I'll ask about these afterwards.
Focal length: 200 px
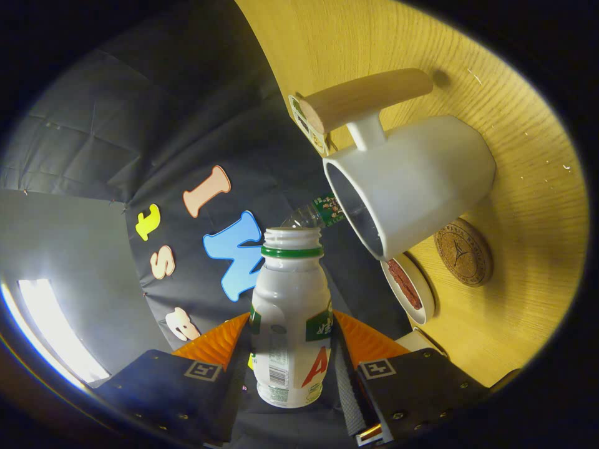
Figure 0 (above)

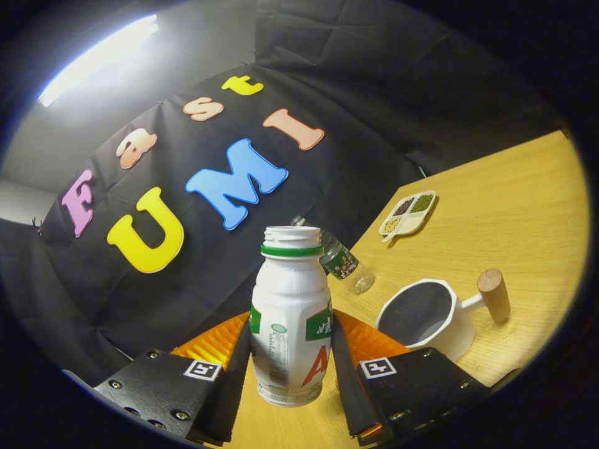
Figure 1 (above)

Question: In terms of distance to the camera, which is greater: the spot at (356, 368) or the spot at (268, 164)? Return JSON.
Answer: {"value": "spot at (268, 164)"}

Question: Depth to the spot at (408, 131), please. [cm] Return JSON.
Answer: {"value_cm": 79.1}

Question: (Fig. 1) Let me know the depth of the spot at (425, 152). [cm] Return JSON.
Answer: {"value_cm": 80.8}

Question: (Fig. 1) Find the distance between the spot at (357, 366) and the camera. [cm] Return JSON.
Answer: {"value_cm": 6.3}

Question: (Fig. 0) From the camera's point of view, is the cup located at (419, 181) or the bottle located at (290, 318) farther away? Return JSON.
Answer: {"value": "bottle"}

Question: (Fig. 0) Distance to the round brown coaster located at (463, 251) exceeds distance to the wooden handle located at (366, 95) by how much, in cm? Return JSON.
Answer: {"value_cm": 6.0}

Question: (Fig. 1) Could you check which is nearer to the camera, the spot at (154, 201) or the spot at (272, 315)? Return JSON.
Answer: {"value": "spot at (272, 315)"}

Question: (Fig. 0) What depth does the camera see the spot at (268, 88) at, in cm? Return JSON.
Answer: {"value_cm": 78.2}

